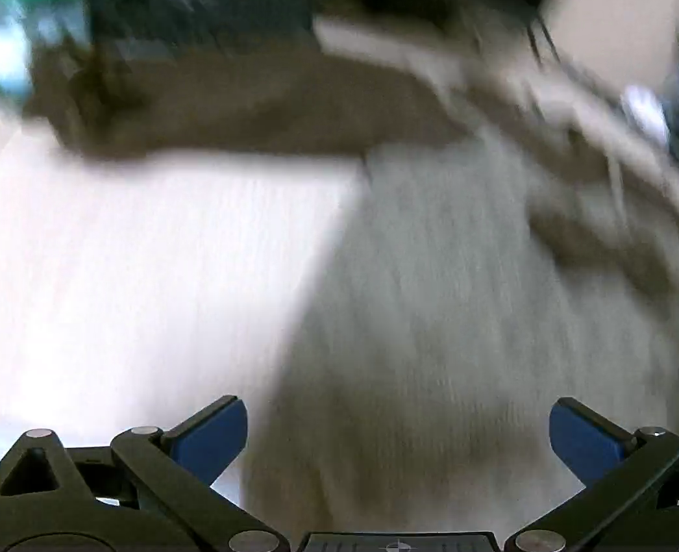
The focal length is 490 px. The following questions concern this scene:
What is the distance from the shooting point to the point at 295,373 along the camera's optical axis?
199 millimetres

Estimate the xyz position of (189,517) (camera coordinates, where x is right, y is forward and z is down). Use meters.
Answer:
(-0.025, 0.067, 0.038)

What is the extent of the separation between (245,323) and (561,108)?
46.8 cm

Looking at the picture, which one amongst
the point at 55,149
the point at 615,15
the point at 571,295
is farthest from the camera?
the point at 615,15

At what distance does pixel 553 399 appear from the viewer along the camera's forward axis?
23.5 centimetres

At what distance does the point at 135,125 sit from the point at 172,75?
0.202 feet

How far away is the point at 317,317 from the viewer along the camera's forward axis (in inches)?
8.63

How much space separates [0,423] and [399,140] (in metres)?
0.294

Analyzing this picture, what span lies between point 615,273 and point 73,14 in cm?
40.5

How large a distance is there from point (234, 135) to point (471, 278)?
0.164 meters

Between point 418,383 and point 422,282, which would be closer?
point 418,383

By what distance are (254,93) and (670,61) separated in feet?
2.003

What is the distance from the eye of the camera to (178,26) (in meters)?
0.291

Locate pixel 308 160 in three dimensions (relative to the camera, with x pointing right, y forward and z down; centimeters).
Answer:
(-1.9, 28.3, -6.9)

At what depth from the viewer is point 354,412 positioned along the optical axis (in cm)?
19.7

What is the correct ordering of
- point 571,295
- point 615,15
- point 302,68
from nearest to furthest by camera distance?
point 571,295
point 302,68
point 615,15

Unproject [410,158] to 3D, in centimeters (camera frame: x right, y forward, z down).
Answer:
(4.7, 31.9, -8.0)

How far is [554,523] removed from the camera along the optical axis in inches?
2.37

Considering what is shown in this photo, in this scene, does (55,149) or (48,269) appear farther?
(55,149)

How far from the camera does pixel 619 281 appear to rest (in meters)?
0.323

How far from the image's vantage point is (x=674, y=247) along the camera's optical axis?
0.390 metres

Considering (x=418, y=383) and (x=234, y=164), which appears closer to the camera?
(x=418, y=383)

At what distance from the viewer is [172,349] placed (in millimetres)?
186
